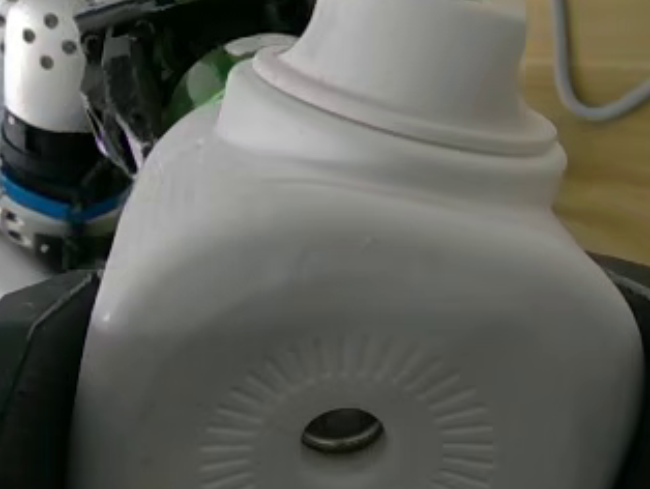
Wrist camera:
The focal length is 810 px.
Looking through the camera, the point at (559, 347) is about eight centimetres away.
From the viewpoint of this photo, the point at (390, 235) is seven centimetres away.
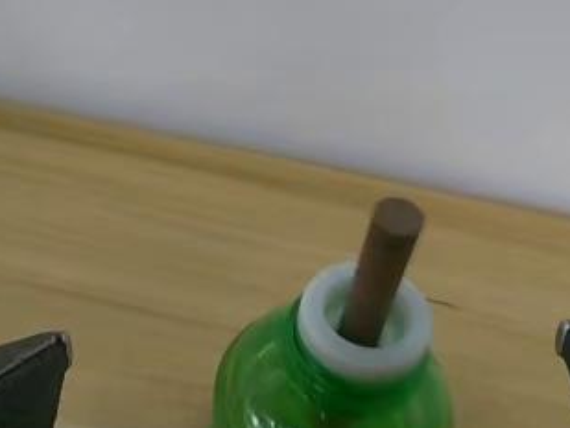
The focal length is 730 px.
Looking through the camera, the point at (417, 332) is about ten centimetres away.
From the viewpoint of this photo, the point at (559, 290) is eighteen centimetres away.
